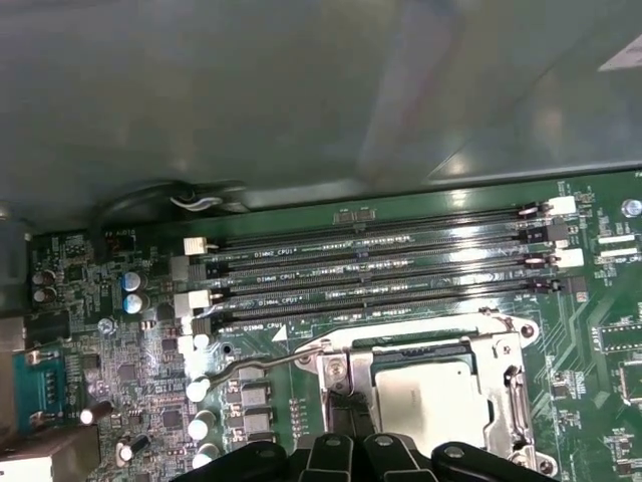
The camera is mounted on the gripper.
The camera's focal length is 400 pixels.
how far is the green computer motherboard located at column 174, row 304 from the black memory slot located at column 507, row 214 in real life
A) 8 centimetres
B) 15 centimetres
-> B
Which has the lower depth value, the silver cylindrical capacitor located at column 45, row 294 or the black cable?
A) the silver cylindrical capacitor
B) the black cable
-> B
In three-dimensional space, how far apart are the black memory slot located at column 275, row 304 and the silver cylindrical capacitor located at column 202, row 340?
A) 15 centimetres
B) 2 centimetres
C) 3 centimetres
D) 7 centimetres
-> C
